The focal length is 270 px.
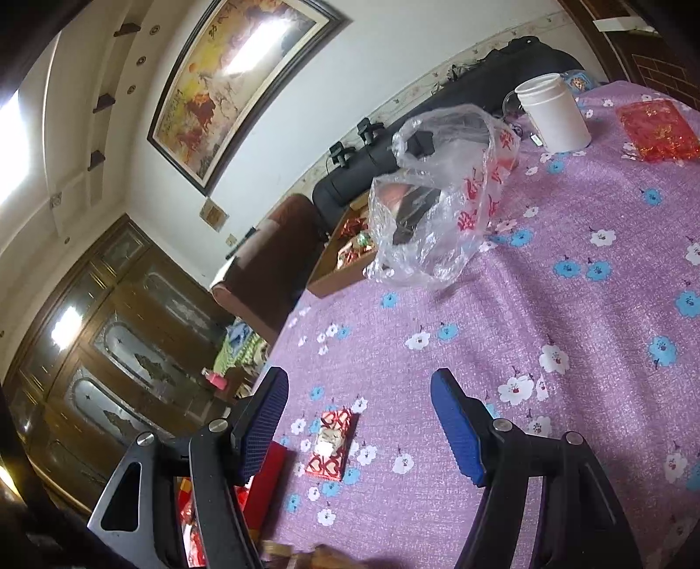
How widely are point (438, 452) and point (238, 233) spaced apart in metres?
2.528

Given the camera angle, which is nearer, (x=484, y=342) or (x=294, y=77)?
(x=484, y=342)

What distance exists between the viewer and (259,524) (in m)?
0.197

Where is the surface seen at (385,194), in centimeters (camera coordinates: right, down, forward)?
(3.6, -13.1, 31.2)

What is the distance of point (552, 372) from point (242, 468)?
0.573 feet

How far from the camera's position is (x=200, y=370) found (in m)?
2.629

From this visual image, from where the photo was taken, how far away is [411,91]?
113.7 centimetres

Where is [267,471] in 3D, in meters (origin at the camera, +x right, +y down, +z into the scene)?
(-0.094, 0.180, 0.233)

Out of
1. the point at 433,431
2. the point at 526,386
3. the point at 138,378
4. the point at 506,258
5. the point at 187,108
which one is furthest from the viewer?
the point at 138,378

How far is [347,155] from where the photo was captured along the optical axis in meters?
1.436

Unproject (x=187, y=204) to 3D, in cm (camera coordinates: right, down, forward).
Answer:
(-166.4, -95.0, 214.3)

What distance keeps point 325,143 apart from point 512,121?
1399 millimetres

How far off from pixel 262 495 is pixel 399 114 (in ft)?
5.516

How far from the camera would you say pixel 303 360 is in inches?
15.14

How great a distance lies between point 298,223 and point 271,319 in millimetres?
674

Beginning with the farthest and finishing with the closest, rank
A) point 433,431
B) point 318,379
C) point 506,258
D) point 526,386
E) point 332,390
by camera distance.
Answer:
point 318,379 > point 332,390 > point 506,258 > point 433,431 > point 526,386

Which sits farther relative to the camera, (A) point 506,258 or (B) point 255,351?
(B) point 255,351

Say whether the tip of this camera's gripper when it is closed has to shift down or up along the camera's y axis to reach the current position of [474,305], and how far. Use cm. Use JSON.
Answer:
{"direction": "up", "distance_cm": 3.3}

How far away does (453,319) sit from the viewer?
0.236 meters

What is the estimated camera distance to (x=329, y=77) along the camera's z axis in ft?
3.818

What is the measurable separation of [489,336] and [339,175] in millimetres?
1481

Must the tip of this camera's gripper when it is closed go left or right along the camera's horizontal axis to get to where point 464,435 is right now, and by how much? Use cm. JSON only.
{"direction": "right", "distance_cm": 3.4}

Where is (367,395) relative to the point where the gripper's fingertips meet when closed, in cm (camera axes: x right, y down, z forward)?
(0.9, 5.4, 12.1)

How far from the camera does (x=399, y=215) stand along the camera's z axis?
0.296m

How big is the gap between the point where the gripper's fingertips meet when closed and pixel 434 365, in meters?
0.111

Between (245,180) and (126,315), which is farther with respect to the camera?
(126,315)

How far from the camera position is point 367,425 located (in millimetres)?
223
